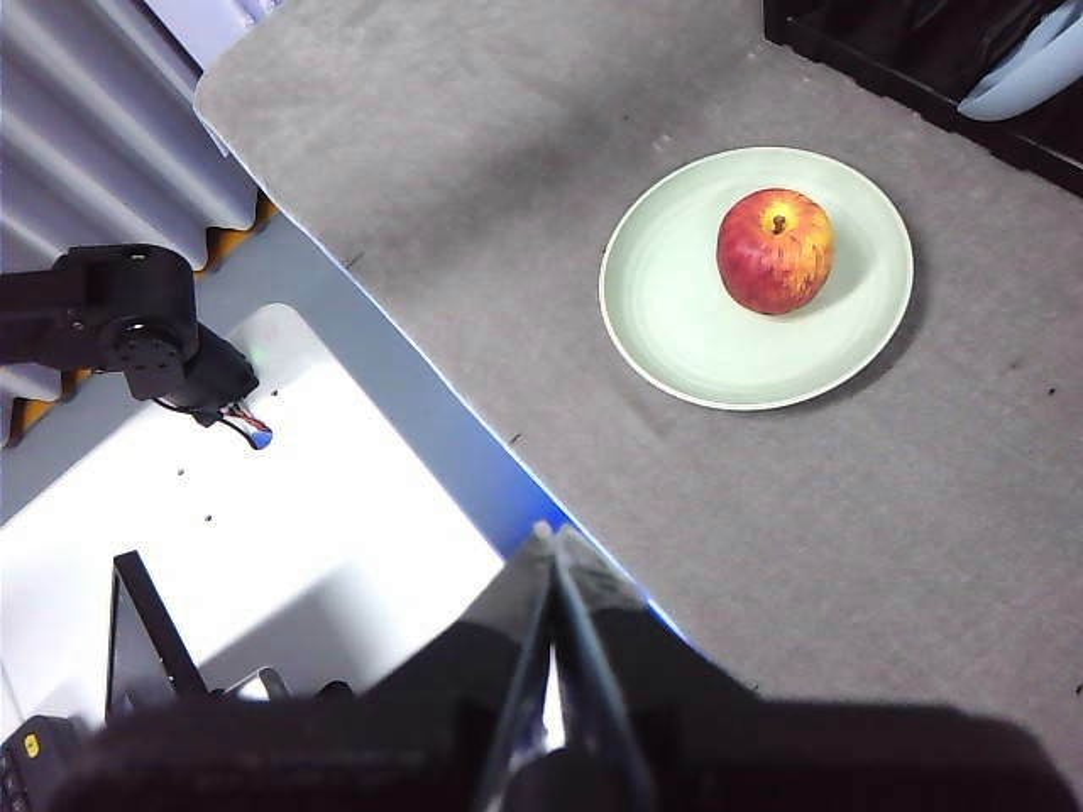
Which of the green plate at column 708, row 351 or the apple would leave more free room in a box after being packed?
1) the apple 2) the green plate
1) the apple
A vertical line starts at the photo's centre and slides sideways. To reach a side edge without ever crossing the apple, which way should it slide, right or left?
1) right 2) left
2) left
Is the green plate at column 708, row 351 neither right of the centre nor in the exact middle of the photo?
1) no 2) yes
1) no
